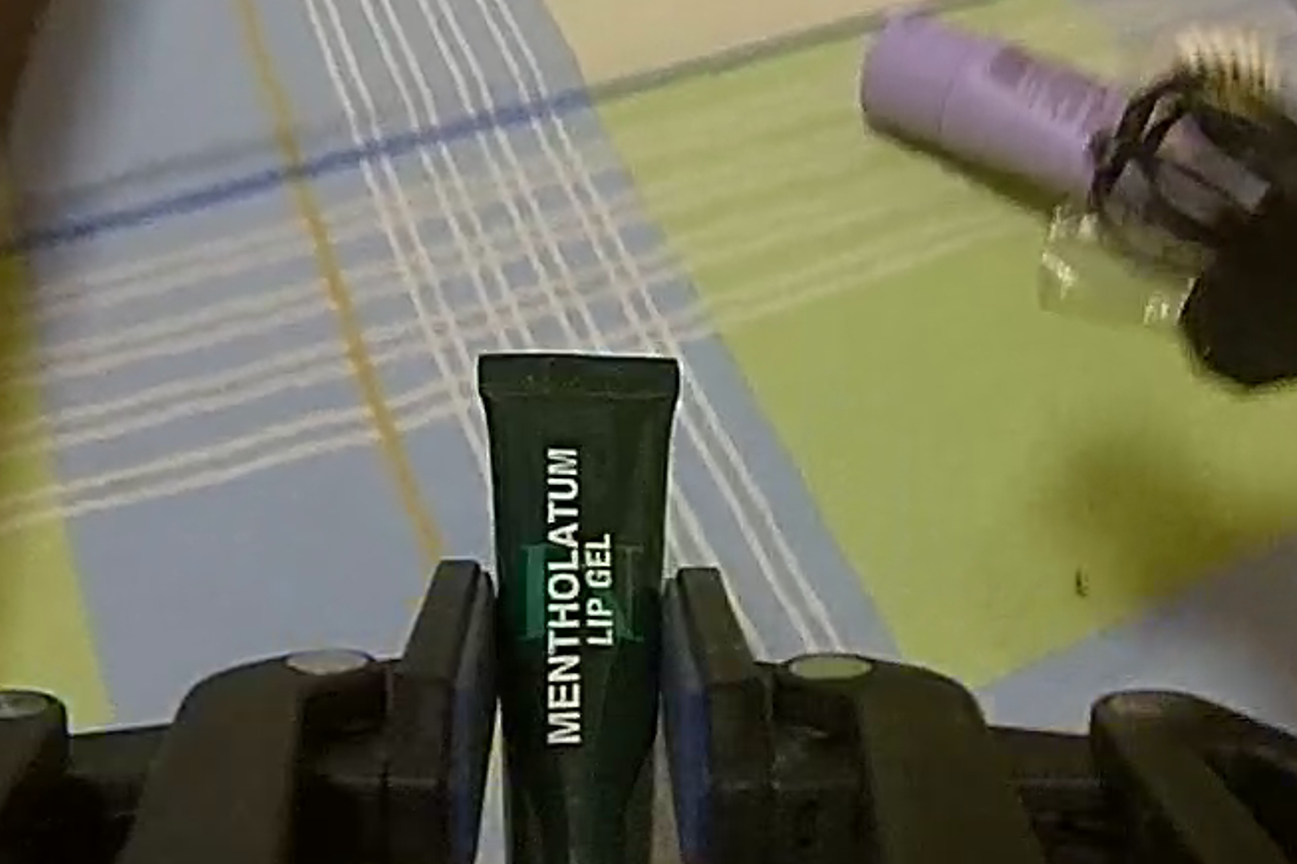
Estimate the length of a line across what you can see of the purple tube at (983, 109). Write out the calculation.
Actual size ≈ 3.0 cm
Opposite edges: (963, 161), (1010, 45)
Size in the image = √((1010 − 963)² + (161 − 45)²) = 125 px
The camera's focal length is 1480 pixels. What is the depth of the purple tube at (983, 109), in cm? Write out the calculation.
Depth = focal length × actual size / size in the image = 1480 × 3.0 / 125 = 35.5 cm
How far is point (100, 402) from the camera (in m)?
0.307
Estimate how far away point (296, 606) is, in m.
0.282
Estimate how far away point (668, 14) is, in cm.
39.4
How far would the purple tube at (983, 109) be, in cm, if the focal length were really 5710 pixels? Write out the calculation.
Depth = focal length × actual size / size in the image = 5710 × 3.0 / 125 = 137.0 cm
